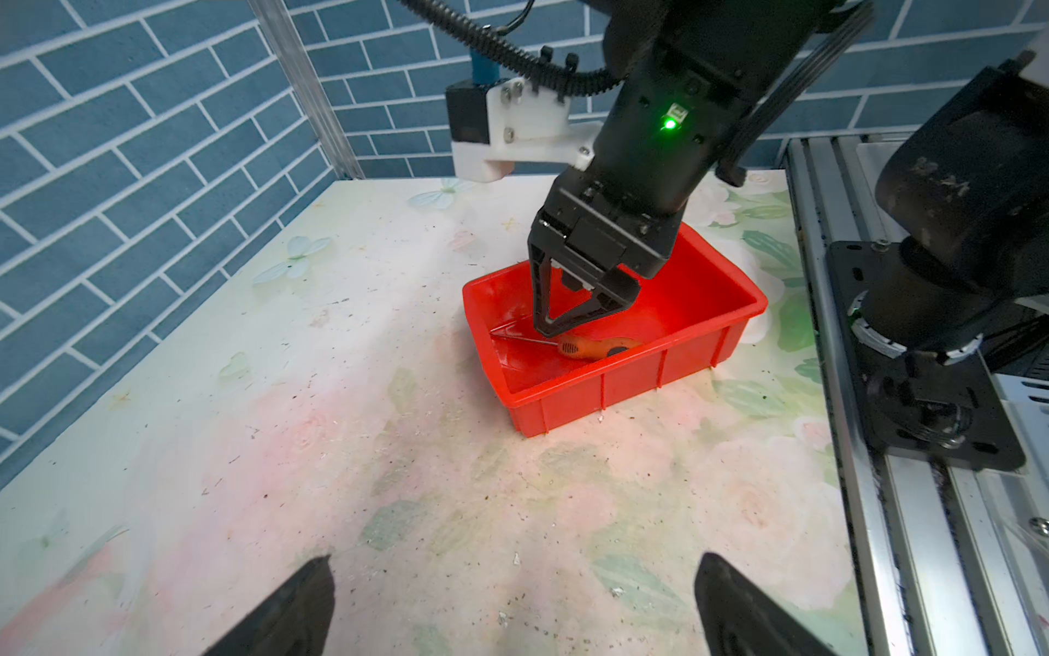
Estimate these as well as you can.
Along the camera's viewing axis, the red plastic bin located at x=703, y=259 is 29.3 cm out.
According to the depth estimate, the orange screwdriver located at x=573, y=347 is 31.6 cm from the camera.
